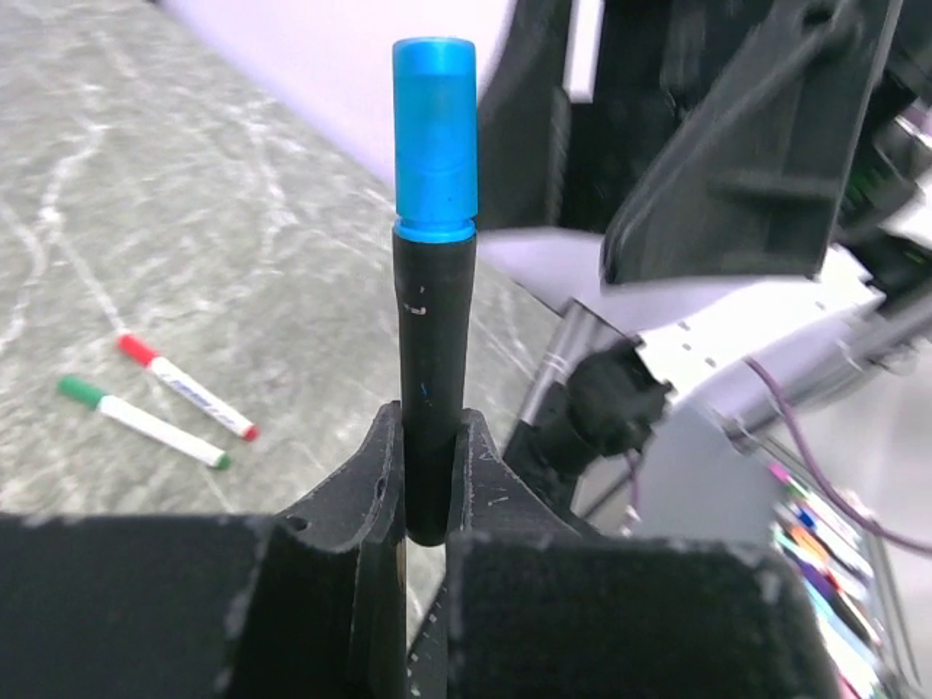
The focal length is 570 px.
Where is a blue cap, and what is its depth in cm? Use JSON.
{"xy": [434, 69], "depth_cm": 9.4}
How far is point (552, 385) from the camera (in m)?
0.656
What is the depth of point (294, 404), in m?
0.471
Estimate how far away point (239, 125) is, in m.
0.675
